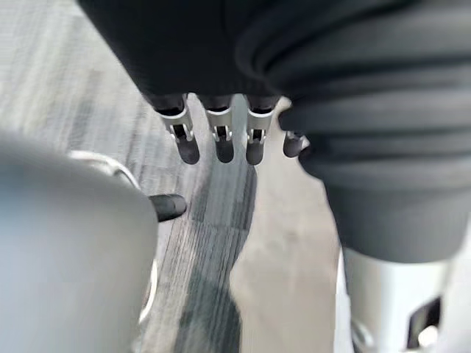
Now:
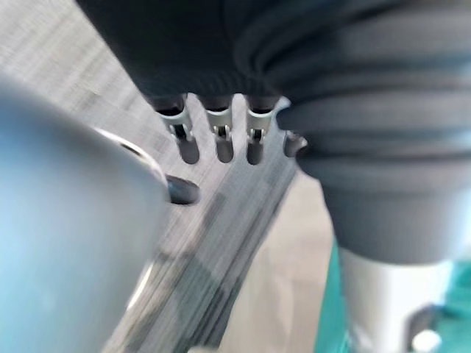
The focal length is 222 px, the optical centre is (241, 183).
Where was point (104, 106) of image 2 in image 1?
[90, 135]
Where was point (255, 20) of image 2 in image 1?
on the gripper
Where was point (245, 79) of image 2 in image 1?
on the gripper
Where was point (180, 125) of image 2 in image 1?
on the gripper
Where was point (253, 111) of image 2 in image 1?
on the gripper
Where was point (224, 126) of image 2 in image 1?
on the gripper
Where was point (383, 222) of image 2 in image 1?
on the gripper
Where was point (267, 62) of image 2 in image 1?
on the gripper
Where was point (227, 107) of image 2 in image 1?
on the gripper
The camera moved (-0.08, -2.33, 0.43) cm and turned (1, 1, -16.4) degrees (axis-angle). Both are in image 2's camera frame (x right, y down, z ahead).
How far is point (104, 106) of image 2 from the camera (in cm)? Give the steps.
Match in image 1: (90, 135)
Lens distortion: small
Corrected for the turn = (90, 135) rotated by (-1, -1, 16.4) degrees = (105, 97)
Disparity in y = 97 − 106 = -9 px, too small to triangulate
Depth ≈ 55.8 cm
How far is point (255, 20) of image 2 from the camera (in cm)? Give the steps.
Match in image 1: it moves with the camera, so can't triangulate
Depth ≈ 5.2 cm
